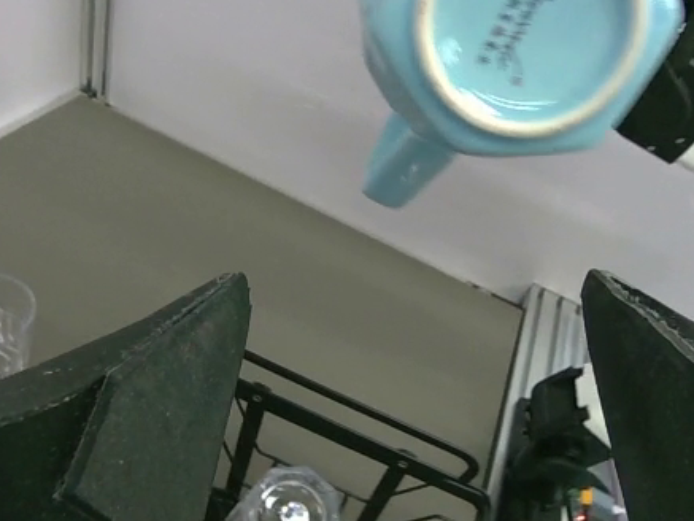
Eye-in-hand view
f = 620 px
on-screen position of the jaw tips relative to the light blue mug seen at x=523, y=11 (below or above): Below.
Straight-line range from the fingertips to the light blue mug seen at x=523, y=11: 6.7 centimetres.
